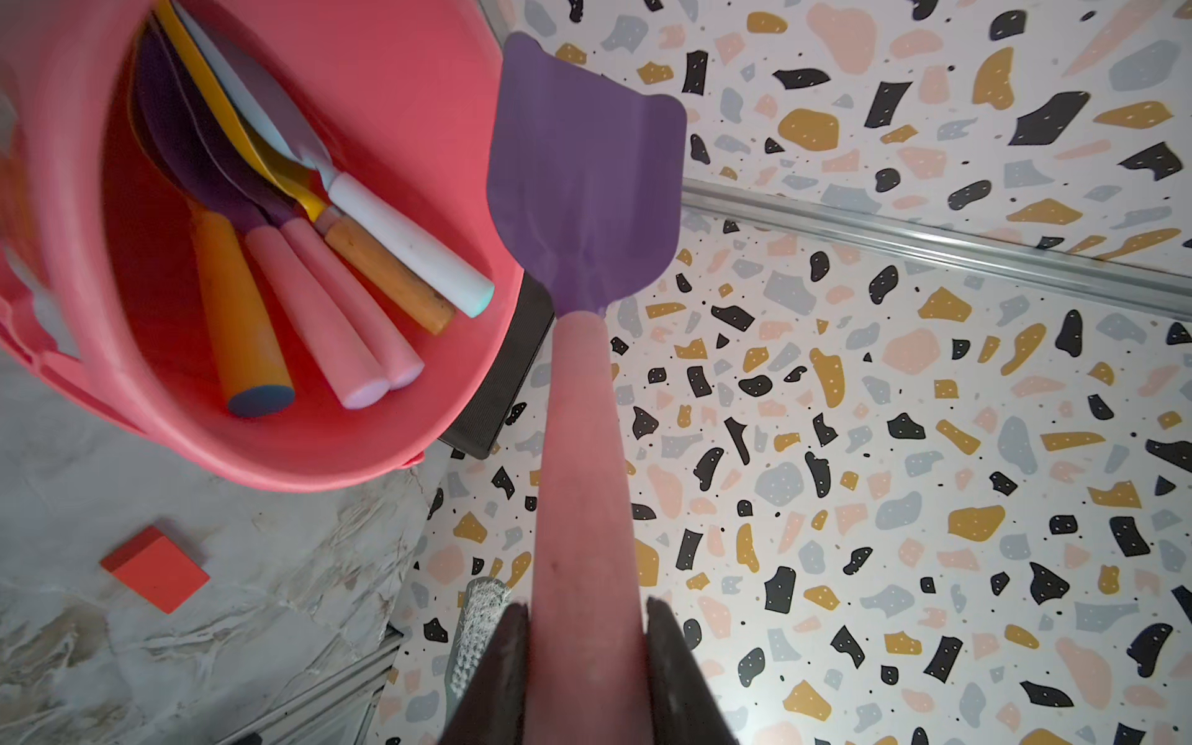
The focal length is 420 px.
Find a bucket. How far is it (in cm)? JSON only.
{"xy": [391, 71], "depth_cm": 21.1}
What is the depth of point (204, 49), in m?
0.19
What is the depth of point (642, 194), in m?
0.16
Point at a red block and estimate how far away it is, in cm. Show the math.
Location: (151, 565)
Edges: (126, 543), (186, 600)
Apparent size = √((186 − 126)² + (600 − 543)²) = 83 px
Actual size ≈ 5.9 cm
Depth = focal length × actual size / apparent size = 420 × 5.9 / 83 = 29.9 cm
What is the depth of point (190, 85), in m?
0.20
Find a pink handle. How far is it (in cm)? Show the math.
Location: (345, 361)
Edges: (261, 227), (372, 403)
Apparent size = √((372 − 261)² + (403 − 227)²) = 208 px
Actual size ≈ 10.8 cm
Depth = focal length × actual size / apparent size = 420 × 10.8 / 208 = 21.8 cm
